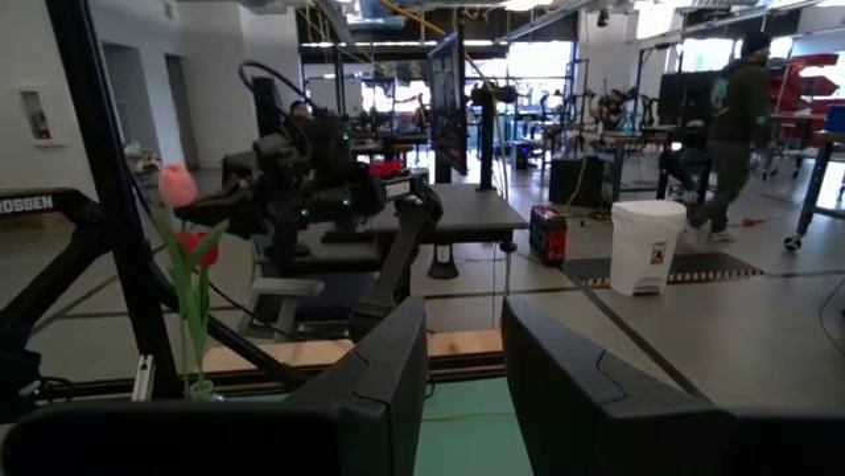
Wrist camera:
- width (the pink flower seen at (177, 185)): 3.3 cm
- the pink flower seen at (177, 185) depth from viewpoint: 44.1 cm
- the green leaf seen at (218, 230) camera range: 47.2 cm
